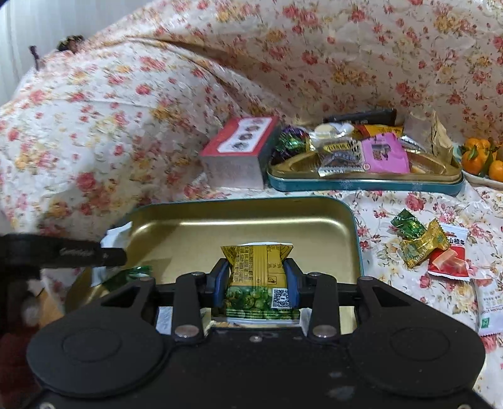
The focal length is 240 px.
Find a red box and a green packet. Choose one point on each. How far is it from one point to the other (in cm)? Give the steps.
Red box: at (234, 159), depth ≈ 33.8 cm
Green packet: at (411, 229), depth ≈ 20.8 cm
Offset in the image plane ≈ 21.6 cm
Depth offset = 33.8 − 20.8 = 13.0 cm
Total distance = √(offset in the image plane² + depth offset²) = √(21.6² + 13.0²) = 25.2 cm
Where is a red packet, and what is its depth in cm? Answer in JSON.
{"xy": [453, 267], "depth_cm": 16.4}
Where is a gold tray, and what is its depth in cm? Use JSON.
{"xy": [179, 239], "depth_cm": 29.9}
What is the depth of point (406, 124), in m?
0.328
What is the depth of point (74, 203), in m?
0.227
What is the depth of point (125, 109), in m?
0.287
